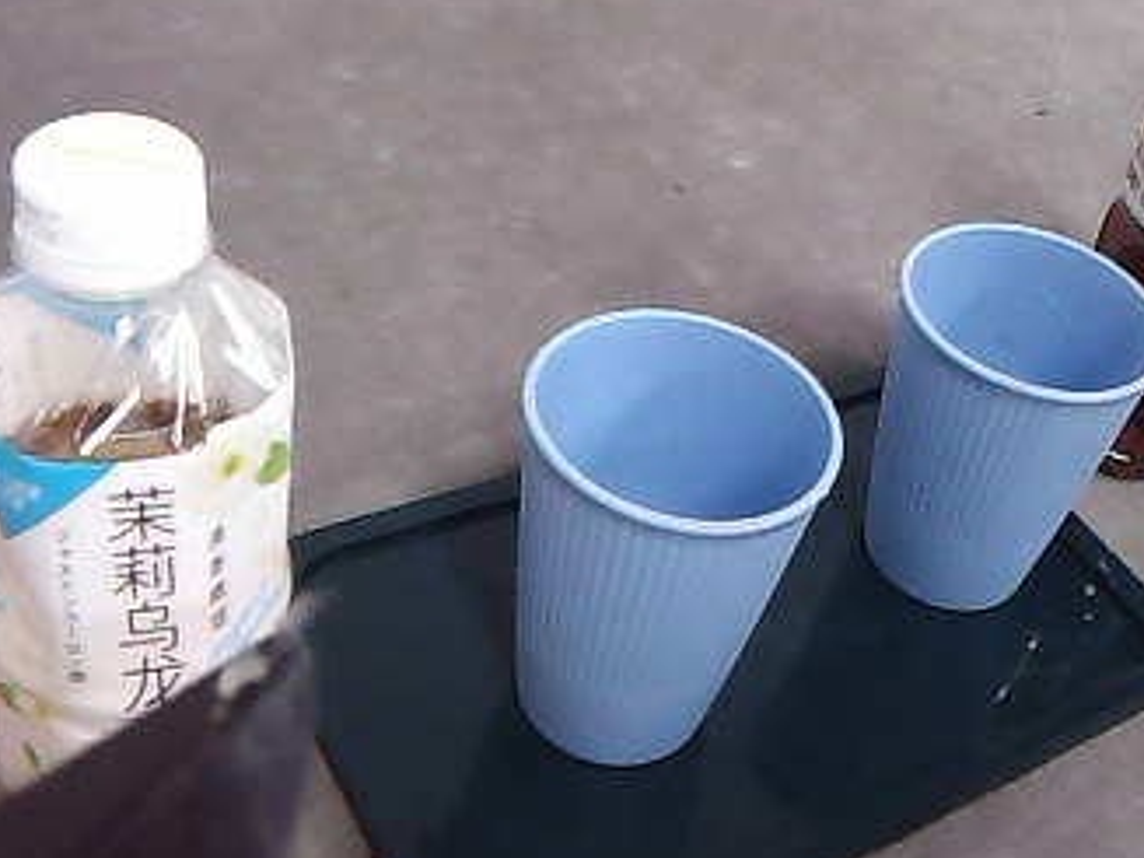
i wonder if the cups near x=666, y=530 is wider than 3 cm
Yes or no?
Yes

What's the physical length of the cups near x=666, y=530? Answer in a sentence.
Taking its longest dimension, the cups near x=666, y=530 measures about 12.3 cm.

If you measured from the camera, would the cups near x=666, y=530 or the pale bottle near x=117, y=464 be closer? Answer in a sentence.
Comparing the cups near x=666, y=530 and the pale bottle near x=117, y=464, the smaller distance from the camera belongs to the pale bottle.

